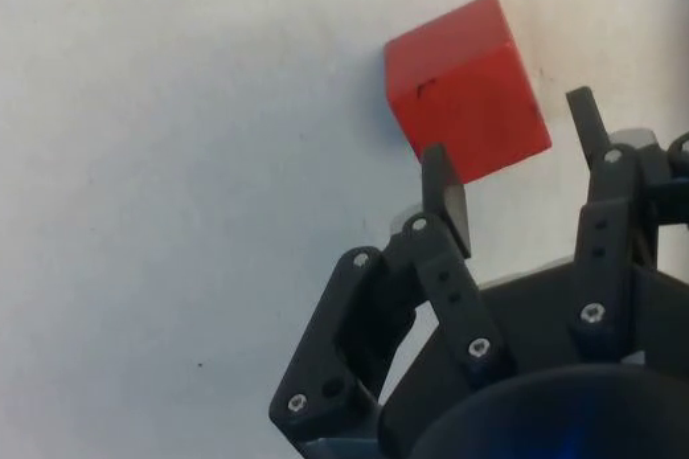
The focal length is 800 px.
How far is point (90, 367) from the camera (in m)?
0.44
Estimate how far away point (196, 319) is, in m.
0.42
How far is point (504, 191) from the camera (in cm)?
37.8
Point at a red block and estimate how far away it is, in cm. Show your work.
Pixel: (459, 89)
Edges: (398, 121), (523, 69)
Span in pixels = sqrt((523 - 398)^2 + (121 - 69)^2) = 135 px
True span ≈ 4.3 cm
Depth = focal length * true span / span in pixels = 800 * 4.3 / 135 = 25.5 cm
